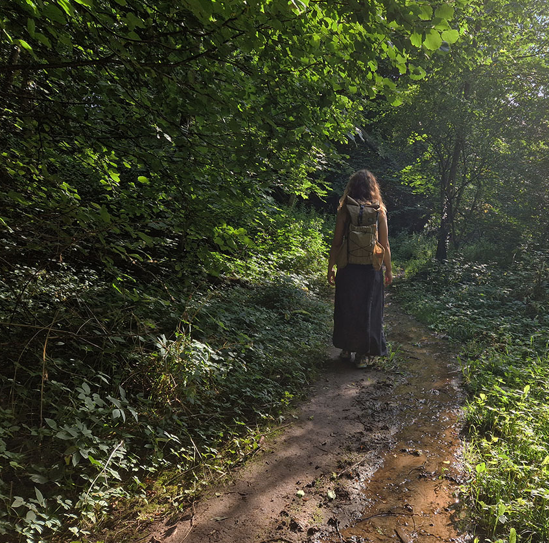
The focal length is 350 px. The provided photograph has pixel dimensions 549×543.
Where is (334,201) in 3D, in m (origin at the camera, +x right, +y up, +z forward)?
(3.27, 3.82, 19.32)

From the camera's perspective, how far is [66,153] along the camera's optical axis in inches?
126

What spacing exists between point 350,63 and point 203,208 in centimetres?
166

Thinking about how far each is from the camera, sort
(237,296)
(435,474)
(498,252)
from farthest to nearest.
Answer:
1. (498,252)
2. (237,296)
3. (435,474)

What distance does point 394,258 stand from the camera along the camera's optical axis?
630 inches

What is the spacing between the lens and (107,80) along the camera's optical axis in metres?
2.78

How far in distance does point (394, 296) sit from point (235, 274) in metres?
5.33

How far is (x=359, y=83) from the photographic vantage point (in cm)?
296

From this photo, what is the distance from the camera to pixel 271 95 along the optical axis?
285 cm

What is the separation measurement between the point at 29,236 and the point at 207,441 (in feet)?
7.37

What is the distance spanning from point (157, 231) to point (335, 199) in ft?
51.2

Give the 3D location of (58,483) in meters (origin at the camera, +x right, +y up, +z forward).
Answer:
(-1.31, -1.29, 2.15)

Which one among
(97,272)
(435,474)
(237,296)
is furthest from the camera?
(237,296)

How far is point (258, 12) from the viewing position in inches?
83.7

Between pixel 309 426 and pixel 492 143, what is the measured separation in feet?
35.9

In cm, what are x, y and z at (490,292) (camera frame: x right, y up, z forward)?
(527, -51, 854)

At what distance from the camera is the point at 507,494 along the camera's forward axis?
7.92ft

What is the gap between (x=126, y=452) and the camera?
8.11ft

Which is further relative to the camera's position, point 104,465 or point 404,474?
point 404,474

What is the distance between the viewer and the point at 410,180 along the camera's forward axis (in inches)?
606

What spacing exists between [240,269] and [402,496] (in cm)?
395

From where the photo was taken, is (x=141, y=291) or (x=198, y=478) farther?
(x=141, y=291)
